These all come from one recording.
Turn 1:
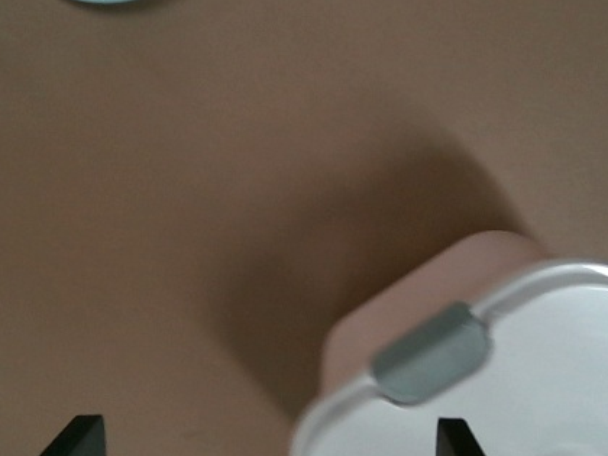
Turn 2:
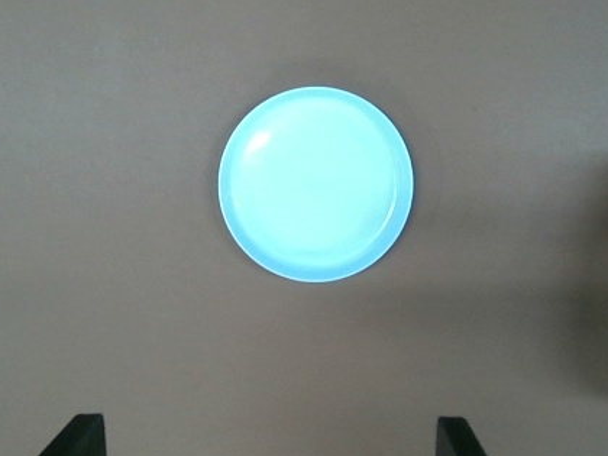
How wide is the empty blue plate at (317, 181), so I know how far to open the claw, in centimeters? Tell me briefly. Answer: The physical width of the empty blue plate at (317, 181) comes out to 18.7 centimeters.
